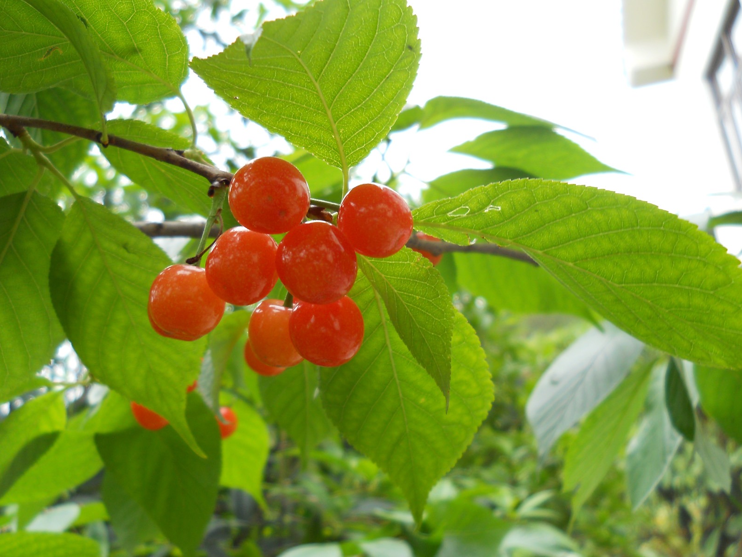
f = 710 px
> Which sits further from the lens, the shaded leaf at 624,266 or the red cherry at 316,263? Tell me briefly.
the shaded leaf
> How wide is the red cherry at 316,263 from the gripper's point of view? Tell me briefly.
About 1.6 cm, judging by the image.
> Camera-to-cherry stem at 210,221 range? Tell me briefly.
The camera is 15.4 cm from the cherry stem at 210,221.
